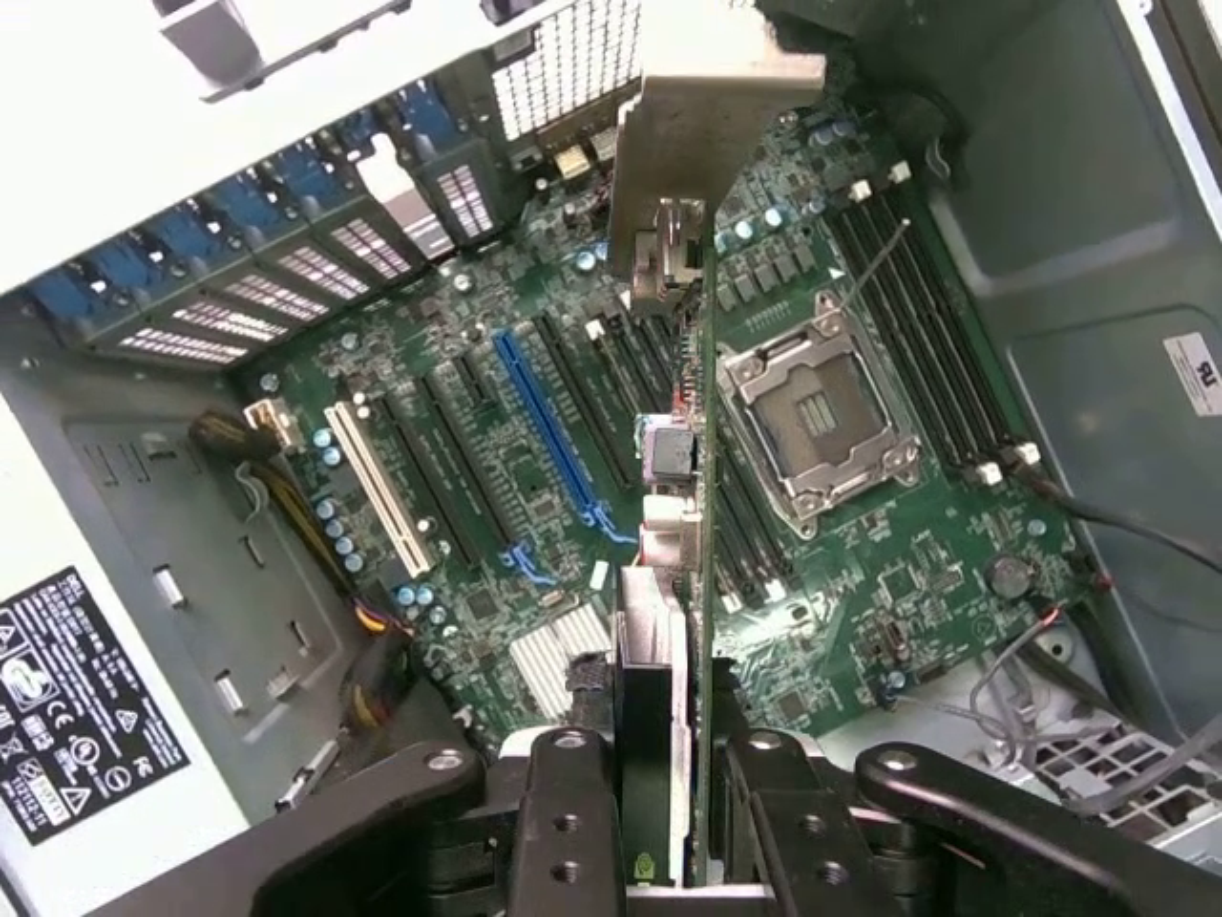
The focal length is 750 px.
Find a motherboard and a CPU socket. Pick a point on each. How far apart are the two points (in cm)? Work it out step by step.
Motherboard: pixel (464, 415), depth ~ 35.0 cm
CPU socket: pixel (816, 419), depth ~ 35.6 cm
Gap across the image ~ 16.5 cm
Depth gap = 35.6 - 35.0 = 0.6 cm
Total distance = sqrt(gap across the image**2 + depth gap**2) = sqrt(16.5**2 + 0.6**2) = 16.5 cm
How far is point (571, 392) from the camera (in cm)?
34.2
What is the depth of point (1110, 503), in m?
0.333
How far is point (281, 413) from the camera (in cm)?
32.8
